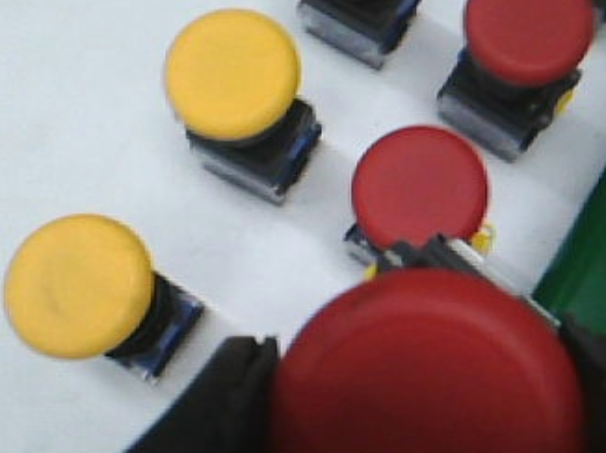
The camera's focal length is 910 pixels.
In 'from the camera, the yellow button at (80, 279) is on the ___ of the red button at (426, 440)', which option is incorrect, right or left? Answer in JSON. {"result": "right"}
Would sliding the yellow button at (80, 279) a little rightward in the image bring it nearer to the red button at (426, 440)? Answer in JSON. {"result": "yes"}
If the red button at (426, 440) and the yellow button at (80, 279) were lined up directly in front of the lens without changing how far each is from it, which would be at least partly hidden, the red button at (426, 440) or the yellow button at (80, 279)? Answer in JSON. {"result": "the yellow button"}
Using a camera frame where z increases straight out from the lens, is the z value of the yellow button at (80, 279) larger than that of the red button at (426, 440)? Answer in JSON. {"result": "yes"}
